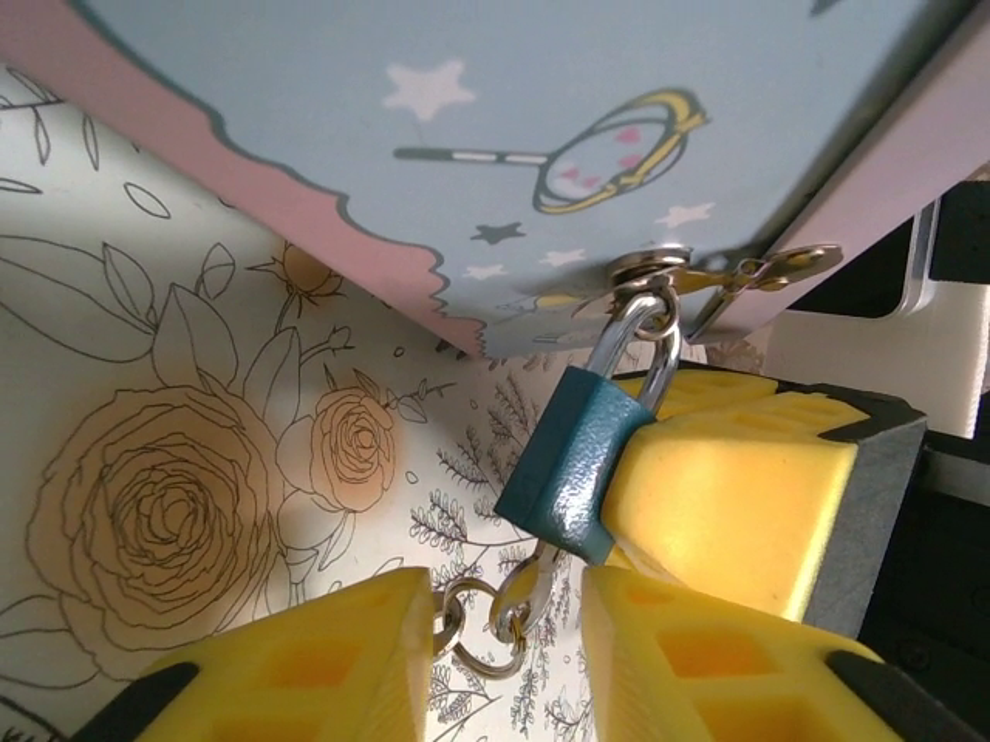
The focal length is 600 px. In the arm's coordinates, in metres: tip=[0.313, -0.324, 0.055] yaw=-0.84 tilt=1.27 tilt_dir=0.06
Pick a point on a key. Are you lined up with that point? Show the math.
Key: at (542, 585)
Going straight down, the gripper lands at: (320, 598)
Offset right in the picture: about 0.014 m
Offset up in the picture: about 0.002 m
Picture right, in the arm's axes = (cos(yaw), sin(yaw)) = (cos(-0.84), sin(-0.84)) = (0.667, -0.745)
Picture up, in the arm's axes = (-sin(yaw), cos(yaw)) = (0.745, 0.667)
Move = offset right * picture right + offset up * picture up = 0.014 * (0.667, -0.745) + 0.002 * (0.745, 0.667) = (0.011, -0.009) m
Target = tip + move = (0.313, -0.324) + (0.011, -0.009) = (0.324, -0.333) m
Length of the move = sqrt(0.011^2 + (-0.009)^2) = 0.014 m
Lined up (within 0.02 m)? 0.014 < 0.02, so yes
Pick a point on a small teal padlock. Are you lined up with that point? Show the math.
Small teal padlock: at (576, 466)
Going straight down, the gripper lands at: (320, 598)
Offset right in the picture: about -0.007 m (as if seen from straight overhead; perspective puts the point's pixel right of the landing spot)
Offset up in the picture: about 0.017 m
Picture right, in the arm's axes = (cos(yaw), sin(yaw)) = (cos(-0.84), sin(-0.84)) = (0.667, -0.745)
Picture up, in the arm's axes = (-sin(yaw), cos(yaw)) = (0.745, 0.667)
Move = offset right * picture right + offset up * picture up = -0.007 * (0.667, -0.745) + 0.017 * (0.745, 0.667) = (0.008, 0.017) m
Target = tip + move = (0.313, -0.324) + (0.008, 0.017) = (0.321, -0.307) m
Length of the move = sqrt(0.008^2 + 0.017^2) = 0.019 m
Lined up (within 0.02 m)? 0.019 < 0.02, so yes
